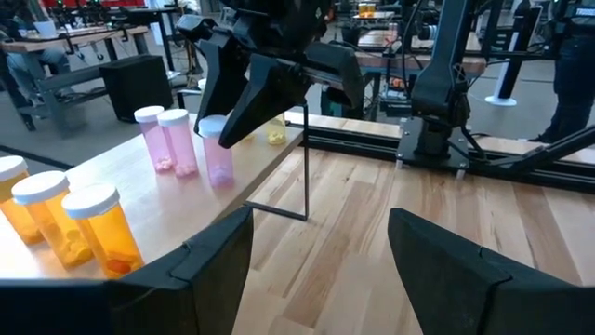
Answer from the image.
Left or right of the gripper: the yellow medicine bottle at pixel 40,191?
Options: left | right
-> left
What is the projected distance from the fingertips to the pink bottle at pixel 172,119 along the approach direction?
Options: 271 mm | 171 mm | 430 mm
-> 171 mm
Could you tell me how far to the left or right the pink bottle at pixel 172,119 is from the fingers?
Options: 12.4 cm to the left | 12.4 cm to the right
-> 12.4 cm to the left
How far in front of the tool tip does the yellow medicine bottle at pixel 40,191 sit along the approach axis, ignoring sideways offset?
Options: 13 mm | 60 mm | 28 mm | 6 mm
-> 60 mm
